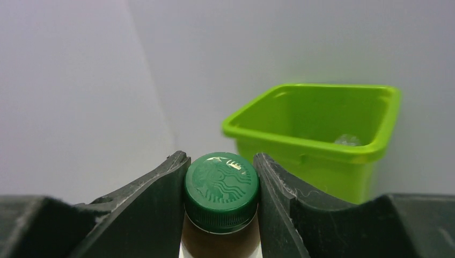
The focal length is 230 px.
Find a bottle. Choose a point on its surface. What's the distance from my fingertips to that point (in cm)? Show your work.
Where the fingertips would meet: at (221, 157), depth: about 14.9 cm
Bottle: at (220, 232), depth: about 12.0 cm
Ahead = object depth - fingertip depth = 12.0 - 14.9 = -2.9 cm
Right of the fingertips: about 0.0 cm
Down from the fingertips: about 3.5 cm
Total distance = sqrt(ahead^2 + right^2 + down^2) = sqrt((-2.9)^2 + 0.0^2 + 3.5^2) = 4.5 cm
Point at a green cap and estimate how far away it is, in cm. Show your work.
Pixel: (221, 180)
Edges: (221, 152), (221, 233)
Size in pixels = 233 - 152 = 81 px
True size: about 4.4 cm
Depth = focal length * true size / size in pixels = 230 * 4.4 / 81 = 12.5 cm
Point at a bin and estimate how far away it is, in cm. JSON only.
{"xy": [290, 124], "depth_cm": 67.5}
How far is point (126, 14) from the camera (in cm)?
78.0
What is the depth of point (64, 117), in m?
0.635
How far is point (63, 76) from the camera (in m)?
0.627
